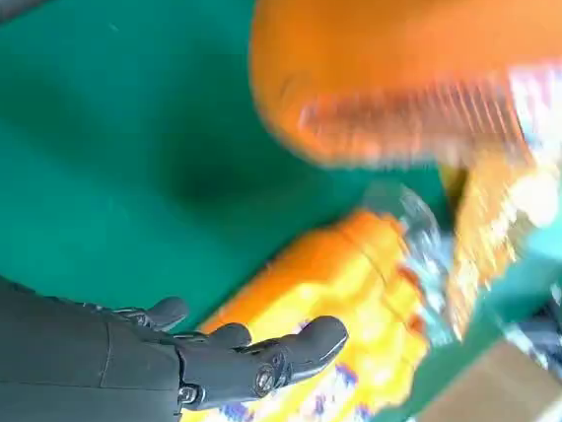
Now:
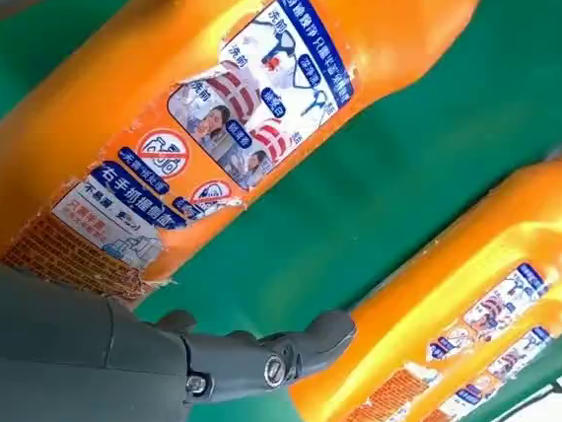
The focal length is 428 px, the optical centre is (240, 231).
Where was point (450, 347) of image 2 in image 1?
out of view
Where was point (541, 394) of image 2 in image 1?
out of view
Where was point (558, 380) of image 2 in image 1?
out of view
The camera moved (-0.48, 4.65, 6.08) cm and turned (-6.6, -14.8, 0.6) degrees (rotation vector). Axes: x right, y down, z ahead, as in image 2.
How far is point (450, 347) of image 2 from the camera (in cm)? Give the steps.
In image 1: out of view, so can't triangulate
Depth: about 26.8 cm
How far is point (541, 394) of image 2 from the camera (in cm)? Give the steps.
In image 1: out of view, so can't triangulate
Depth: about 58.3 cm
